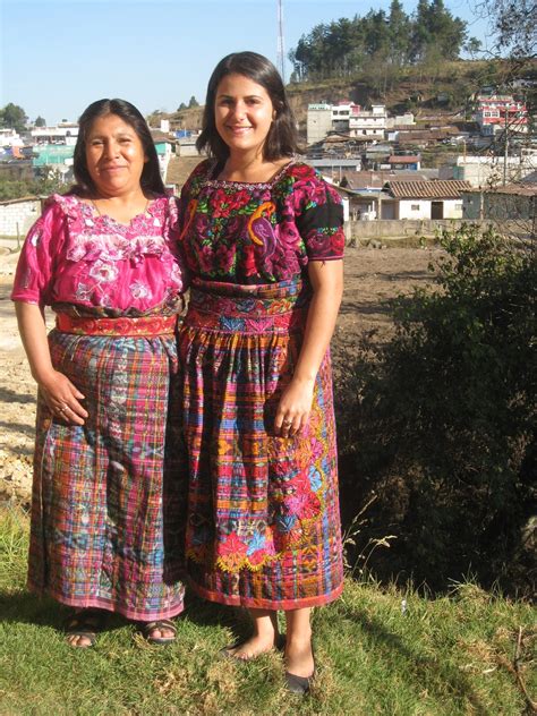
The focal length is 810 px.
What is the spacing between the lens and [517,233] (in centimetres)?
544

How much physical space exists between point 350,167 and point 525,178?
4664 centimetres

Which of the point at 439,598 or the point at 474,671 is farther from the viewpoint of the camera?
the point at 439,598

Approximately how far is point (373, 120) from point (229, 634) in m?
81.6

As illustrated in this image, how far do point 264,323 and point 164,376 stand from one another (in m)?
0.34

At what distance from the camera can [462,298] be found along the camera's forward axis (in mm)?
5312

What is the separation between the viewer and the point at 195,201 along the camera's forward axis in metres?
2.33

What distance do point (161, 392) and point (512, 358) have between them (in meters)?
3.25

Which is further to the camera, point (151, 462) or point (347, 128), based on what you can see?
point (347, 128)

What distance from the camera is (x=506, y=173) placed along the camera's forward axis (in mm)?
5285

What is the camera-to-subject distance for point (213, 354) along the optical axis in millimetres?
2260

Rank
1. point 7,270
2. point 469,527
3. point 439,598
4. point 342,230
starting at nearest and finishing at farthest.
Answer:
point 342,230 → point 439,598 → point 469,527 → point 7,270

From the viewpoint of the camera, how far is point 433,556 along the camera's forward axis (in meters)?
5.05

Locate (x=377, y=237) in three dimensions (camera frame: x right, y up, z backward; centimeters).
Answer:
(419, 462, -3103)

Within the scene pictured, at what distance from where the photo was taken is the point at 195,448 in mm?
2309

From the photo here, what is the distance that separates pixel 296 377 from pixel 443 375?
11.0ft

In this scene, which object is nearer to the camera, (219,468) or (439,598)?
(219,468)

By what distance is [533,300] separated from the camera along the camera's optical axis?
5000 millimetres

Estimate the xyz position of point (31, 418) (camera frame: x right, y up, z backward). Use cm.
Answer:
(-200, -51, -684)

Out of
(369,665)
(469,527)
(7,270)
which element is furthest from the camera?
(7,270)

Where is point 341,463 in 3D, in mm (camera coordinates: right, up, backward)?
(551, -799, -6109)

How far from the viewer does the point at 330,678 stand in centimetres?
242

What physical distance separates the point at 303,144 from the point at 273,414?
800mm
